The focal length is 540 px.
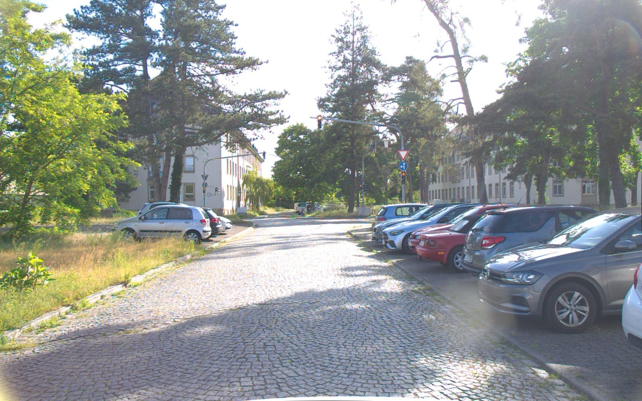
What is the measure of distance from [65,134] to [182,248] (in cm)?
675

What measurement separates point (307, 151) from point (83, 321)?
68734mm

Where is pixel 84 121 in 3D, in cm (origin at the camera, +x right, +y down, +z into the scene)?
(-833, -248, 1858)

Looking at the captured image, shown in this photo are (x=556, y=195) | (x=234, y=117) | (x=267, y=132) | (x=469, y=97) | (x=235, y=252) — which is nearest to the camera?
(x=235, y=252)

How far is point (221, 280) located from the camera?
36.4 ft

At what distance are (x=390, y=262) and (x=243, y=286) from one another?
5.87 m

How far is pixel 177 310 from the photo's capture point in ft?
26.4

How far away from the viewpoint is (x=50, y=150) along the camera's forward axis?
18.7 metres

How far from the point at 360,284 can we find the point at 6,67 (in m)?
15.0

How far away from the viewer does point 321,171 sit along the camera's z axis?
6596 cm

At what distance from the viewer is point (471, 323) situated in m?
7.28

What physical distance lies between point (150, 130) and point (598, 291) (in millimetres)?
33089

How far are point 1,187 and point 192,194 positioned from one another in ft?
167

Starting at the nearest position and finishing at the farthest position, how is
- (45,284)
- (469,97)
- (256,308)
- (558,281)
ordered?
(558,281) → (256,308) → (45,284) → (469,97)

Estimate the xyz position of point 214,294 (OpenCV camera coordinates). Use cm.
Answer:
(-193, 160, 930)

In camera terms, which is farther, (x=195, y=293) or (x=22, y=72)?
(x=22, y=72)

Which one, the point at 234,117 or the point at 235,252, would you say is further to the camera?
the point at 234,117

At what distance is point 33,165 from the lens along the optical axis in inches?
735

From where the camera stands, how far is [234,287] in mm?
10089

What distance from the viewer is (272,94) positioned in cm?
4210

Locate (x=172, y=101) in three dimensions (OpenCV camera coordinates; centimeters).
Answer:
(-1080, -640, 3798)

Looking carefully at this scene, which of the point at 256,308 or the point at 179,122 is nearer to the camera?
the point at 256,308

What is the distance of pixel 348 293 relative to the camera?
9.34 meters
